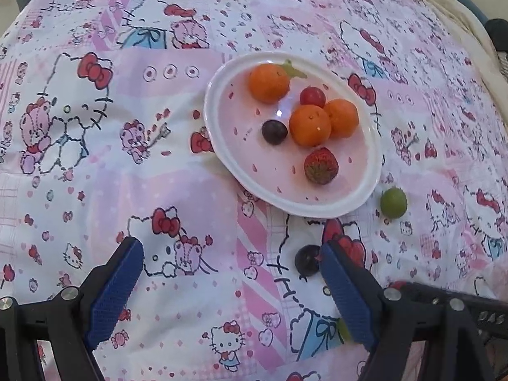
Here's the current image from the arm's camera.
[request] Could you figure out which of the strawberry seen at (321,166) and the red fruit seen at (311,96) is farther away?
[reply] The red fruit is deeper.
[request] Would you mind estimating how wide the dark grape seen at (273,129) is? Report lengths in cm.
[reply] I'd say 2.6cm.
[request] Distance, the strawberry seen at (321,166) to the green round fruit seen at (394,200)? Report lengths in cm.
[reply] My estimate is 9.5cm.
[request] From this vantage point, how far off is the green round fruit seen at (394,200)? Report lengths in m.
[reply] 0.224m from the camera.
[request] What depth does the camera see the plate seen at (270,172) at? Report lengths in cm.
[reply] The depth is 23.5cm.
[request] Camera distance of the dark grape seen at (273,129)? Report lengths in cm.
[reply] Somewhere near 24.1cm.
